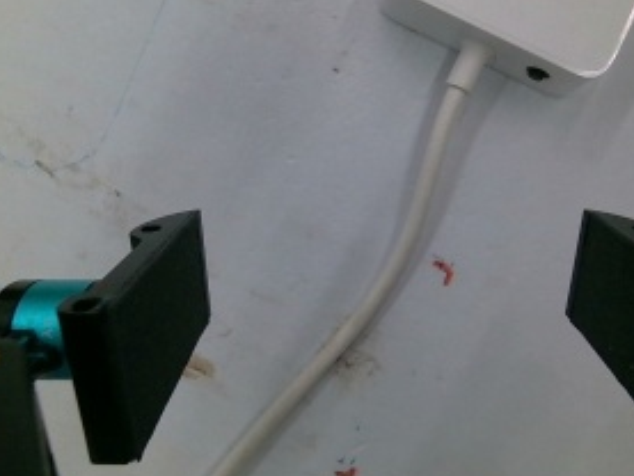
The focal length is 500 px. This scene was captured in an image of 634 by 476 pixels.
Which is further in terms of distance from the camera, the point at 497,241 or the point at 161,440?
the point at 161,440

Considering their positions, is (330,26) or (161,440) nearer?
(330,26)

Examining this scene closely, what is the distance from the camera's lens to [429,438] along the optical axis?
21.0 centimetres

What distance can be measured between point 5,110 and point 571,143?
235 mm

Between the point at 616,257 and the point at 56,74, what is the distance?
0.22 m

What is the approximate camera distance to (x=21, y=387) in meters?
0.06

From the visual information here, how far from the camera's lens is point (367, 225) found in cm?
20.5

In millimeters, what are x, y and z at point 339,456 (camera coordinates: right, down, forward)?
(10, 94, 214)

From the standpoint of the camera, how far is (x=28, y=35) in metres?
0.21

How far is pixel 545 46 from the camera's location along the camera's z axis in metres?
0.17

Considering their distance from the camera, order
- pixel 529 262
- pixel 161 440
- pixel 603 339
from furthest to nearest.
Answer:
pixel 161 440 > pixel 529 262 > pixel 603 339

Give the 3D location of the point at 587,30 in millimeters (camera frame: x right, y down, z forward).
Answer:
(93, -71, 163)

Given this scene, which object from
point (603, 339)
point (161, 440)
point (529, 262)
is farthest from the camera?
point (161, 440)

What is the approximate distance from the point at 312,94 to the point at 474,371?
0.13 metres

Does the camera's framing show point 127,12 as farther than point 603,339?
Yes

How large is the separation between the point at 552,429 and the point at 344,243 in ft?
0.39

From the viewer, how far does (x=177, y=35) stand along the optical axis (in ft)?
0.68

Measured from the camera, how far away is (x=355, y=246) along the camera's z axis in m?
0.21

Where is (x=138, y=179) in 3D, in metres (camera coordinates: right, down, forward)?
(-0.074, -0.025, 0.213)

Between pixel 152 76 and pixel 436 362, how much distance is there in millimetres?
168

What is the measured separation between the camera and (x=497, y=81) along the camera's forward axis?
0.638 ft

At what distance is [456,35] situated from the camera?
0.18m

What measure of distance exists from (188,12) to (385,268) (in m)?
0.13
